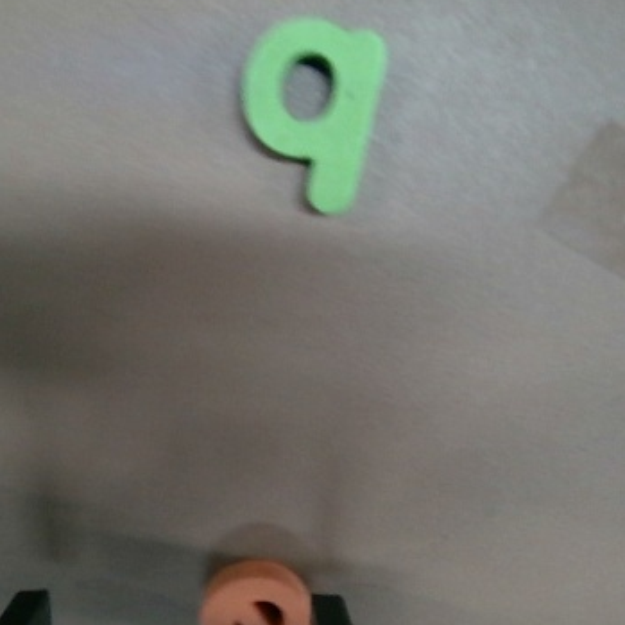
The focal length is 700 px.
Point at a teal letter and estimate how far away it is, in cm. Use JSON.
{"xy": [330, 140], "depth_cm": 13.1}
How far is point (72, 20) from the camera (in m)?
0.133
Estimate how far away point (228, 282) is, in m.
0.146
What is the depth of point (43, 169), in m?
0.140
